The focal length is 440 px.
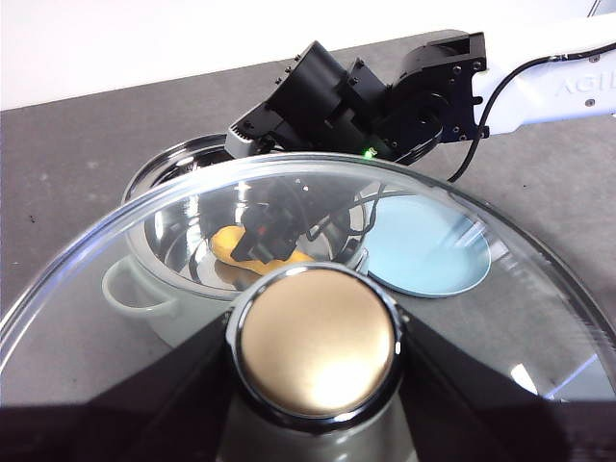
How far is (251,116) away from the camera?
368mm

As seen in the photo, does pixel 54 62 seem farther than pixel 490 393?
Yes

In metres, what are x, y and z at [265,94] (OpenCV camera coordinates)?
(-0.095, -0.261, 0.832)

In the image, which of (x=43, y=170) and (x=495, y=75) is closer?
(x=495, y=75)

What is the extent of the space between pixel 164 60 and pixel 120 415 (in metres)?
0.86

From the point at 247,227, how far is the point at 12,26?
68.9 cm

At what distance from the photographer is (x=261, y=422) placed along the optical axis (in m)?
0.10

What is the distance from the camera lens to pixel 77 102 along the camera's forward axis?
0.76 m

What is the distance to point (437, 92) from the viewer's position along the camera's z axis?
1.078 feet

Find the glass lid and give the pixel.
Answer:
(318,338)

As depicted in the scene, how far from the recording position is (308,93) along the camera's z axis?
336mm

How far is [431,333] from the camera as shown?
10.9 centimetres

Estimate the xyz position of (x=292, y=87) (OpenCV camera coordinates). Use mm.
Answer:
(-18, -111, 335)

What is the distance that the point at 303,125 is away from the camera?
0.35 meters

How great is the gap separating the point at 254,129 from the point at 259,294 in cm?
27.7

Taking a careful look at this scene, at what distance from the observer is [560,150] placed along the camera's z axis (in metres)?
0.79

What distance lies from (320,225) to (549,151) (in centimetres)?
70.8

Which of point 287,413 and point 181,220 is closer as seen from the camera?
point 287,413
